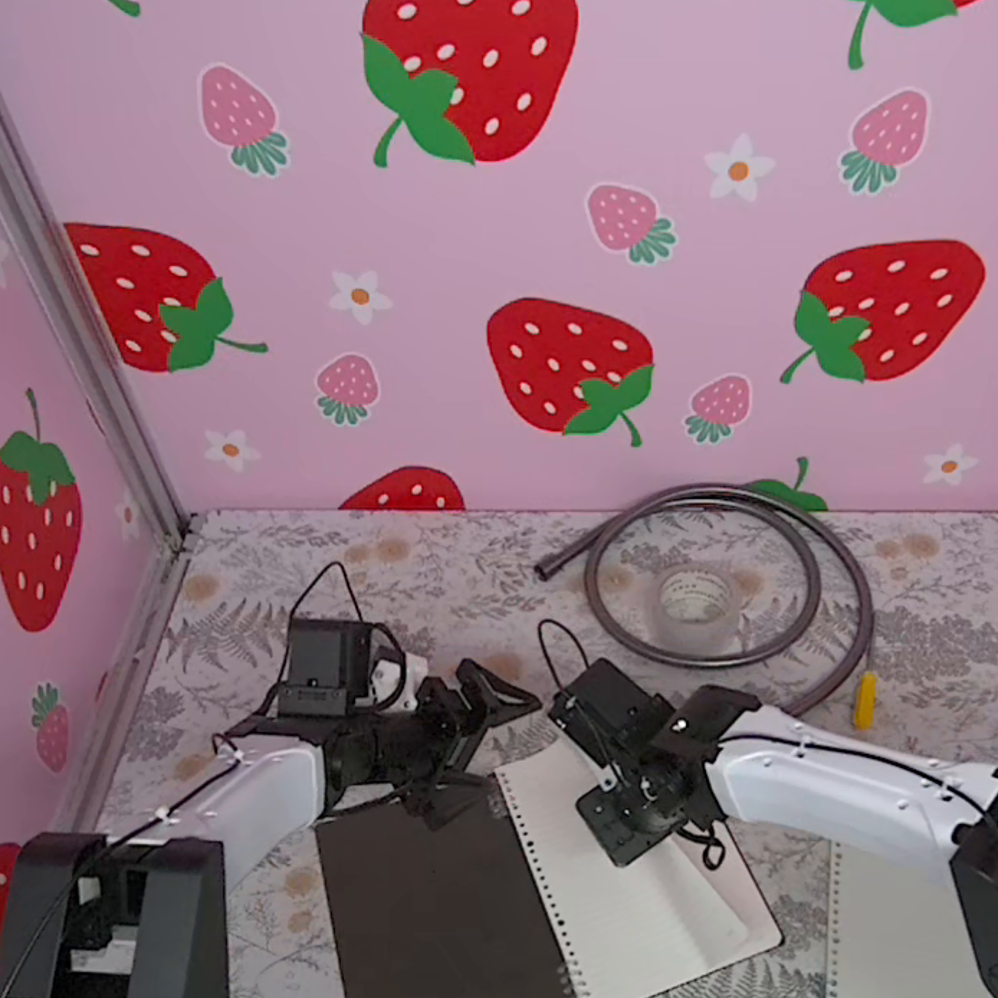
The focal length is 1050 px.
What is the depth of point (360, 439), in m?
1.185
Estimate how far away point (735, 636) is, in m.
1.131
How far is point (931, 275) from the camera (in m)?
1.044
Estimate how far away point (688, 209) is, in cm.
98.6
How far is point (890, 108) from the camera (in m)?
0.918
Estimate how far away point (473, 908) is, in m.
0.931
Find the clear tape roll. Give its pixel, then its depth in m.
(693, 604), 1.157 m
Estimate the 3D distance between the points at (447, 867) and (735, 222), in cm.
66.1
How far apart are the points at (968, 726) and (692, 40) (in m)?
0.685
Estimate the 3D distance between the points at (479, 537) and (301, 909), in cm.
47.5
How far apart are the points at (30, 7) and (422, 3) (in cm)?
31.5
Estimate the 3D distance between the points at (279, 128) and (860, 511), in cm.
73.8
